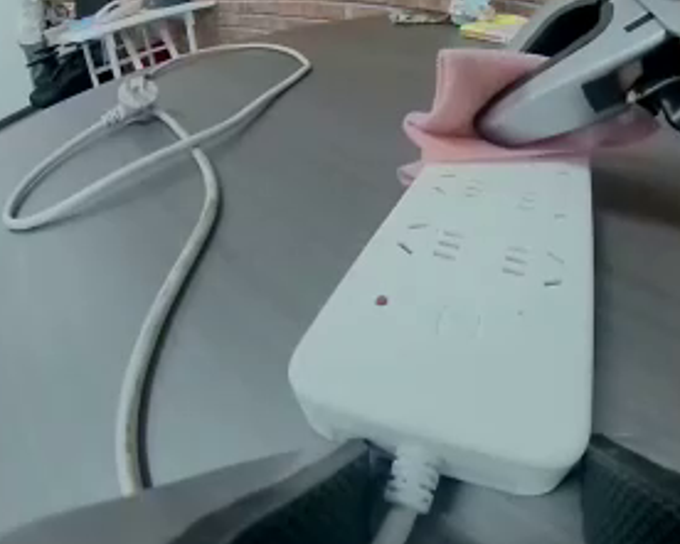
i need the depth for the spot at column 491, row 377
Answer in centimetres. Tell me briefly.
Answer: Looks like 9.2 centimeters.
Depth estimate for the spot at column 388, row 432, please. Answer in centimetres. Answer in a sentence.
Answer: The camera is 9.4 centimeters from the spot at column 388, row 432.
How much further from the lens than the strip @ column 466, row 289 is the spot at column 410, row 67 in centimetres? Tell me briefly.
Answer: 29.9 centimeters, approximately.
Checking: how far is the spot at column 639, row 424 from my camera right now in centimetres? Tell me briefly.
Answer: Estimated at 9.5 centimeters.
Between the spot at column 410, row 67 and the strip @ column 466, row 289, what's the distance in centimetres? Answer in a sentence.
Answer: The distance is about 39.4 centimeters.
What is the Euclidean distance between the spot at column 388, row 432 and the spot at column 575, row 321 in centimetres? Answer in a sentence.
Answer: It comes to 6.6 centimeters.
